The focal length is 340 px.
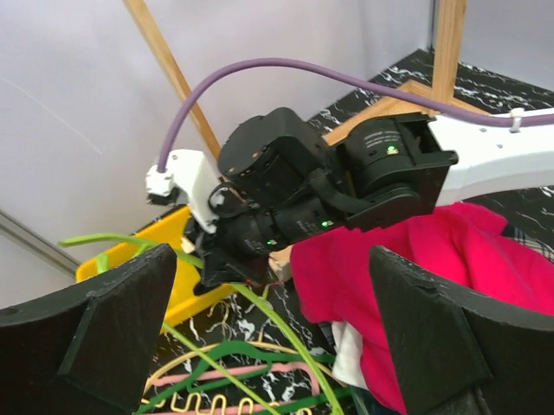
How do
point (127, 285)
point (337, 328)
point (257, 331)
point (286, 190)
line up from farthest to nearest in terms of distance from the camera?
point (257, 331)
point (337, 328)
point (286, 190)
point (127, 285)

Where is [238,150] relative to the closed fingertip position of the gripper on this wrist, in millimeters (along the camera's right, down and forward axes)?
(-27, -63, 100)

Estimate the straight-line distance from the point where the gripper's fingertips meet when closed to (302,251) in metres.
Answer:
0.382

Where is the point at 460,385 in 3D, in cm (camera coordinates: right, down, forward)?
(4.3, 4.1, 7.8)

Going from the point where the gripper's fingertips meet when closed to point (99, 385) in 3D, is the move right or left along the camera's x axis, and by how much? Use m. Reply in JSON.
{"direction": "left", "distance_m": 0.043}

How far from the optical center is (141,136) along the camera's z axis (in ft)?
2.403

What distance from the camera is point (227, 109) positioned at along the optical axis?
80.6 centimetres

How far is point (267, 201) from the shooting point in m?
0.266

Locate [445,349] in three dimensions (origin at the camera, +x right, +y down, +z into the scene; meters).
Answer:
(0.042, 0.035, 0.085)

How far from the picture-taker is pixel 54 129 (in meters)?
0.634

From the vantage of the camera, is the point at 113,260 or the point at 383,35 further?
the point at 383,35

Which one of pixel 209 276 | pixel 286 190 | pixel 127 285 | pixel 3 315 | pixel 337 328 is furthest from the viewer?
pixel 337 328

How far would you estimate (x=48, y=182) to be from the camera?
0.685 meters

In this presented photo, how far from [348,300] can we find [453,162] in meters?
0.248

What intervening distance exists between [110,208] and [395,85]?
2.697ft

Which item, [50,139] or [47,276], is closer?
[50,139]

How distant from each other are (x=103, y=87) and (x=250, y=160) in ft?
1.798

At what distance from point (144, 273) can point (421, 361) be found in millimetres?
90

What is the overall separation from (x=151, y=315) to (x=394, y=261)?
0.089m

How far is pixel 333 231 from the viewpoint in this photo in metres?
0.469

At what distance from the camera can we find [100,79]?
0.626 metres

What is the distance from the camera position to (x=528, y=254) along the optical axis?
38.1 cm

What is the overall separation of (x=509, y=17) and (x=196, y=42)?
74.6cm

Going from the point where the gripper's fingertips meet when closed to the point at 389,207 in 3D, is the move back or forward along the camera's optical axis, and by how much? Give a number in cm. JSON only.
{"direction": "forward", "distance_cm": 10.3}

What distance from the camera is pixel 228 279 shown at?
385mm

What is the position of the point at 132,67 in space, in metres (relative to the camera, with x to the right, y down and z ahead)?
(-0.281, -0.275, 0.642)

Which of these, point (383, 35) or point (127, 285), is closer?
point (127, 285)
